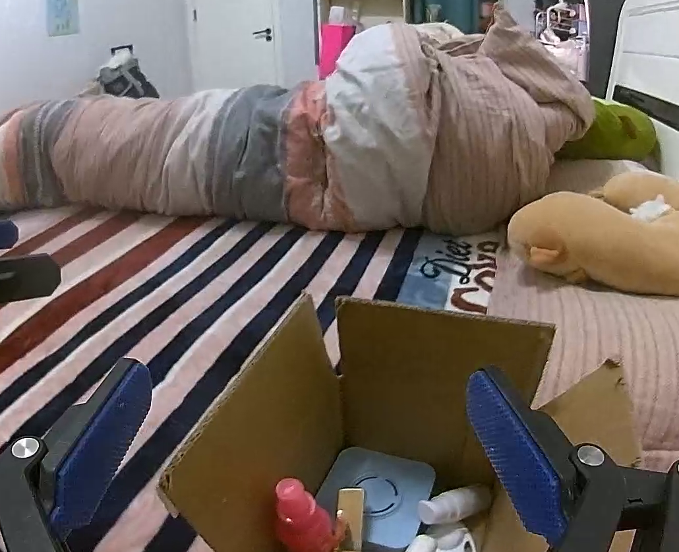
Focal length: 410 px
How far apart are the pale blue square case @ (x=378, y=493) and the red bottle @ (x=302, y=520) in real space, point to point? 3.9 inches.
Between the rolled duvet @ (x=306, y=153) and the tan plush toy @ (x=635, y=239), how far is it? 20.4 inches.
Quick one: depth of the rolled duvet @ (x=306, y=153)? 26.1 inches.
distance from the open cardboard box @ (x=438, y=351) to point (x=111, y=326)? 17.2 inches.
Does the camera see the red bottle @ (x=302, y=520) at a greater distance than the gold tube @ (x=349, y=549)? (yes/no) No.
